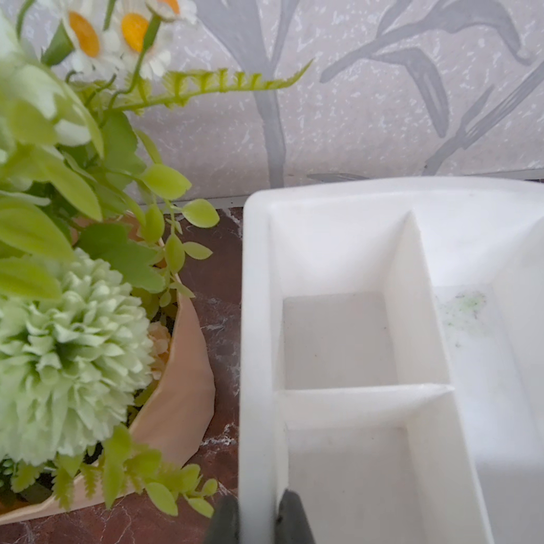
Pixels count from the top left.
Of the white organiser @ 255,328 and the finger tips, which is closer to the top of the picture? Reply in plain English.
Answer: The white organiser @ 255,328 is nearer the top of the picture than the finger tips.
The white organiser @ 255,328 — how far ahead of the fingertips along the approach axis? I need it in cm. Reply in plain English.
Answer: Projected onto the approach axis, the distance from the fingertips to the white organiser @ 255,328 comes to 3.1 centimetres.
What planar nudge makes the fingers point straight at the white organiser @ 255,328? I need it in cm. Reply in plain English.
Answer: The alignment correction needed for the white organiser @ 255,328 in the gripper frame is 0.2 centimetres to the left and 3.6 centimetres up.
